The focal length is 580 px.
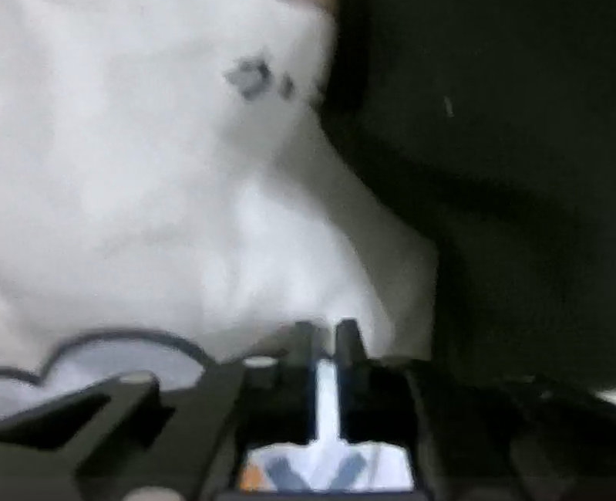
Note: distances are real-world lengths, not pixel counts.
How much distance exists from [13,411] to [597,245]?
0.19 meters

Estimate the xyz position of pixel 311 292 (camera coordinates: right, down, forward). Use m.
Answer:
(0.001, 0.013, 0.178)

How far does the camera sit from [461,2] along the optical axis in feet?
0.59

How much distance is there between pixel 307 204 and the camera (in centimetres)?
18.3

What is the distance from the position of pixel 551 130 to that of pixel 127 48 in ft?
0.48

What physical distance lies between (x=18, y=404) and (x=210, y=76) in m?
0.12

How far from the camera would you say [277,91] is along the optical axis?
18.8 cm

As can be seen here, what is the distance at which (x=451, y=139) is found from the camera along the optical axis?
0.17 metres

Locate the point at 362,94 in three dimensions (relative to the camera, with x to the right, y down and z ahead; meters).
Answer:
(0.017, -0.049, 0.177)

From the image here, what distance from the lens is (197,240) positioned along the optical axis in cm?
17.5

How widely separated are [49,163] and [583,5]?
19.6 cm

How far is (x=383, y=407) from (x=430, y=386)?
0.038 feet

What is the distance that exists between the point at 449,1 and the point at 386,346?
0.12 meters

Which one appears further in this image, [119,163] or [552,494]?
[119,163]

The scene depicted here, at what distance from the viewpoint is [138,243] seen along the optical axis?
172 millimetres

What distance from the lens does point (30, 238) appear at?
16.7cm

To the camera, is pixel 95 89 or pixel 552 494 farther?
pixel 95 89

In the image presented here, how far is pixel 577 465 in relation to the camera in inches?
2.67

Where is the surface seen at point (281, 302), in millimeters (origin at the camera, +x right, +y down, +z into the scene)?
(-8, 16, 176)

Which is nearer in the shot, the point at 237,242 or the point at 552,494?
the point at 552,494

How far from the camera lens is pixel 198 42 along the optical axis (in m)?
0.19
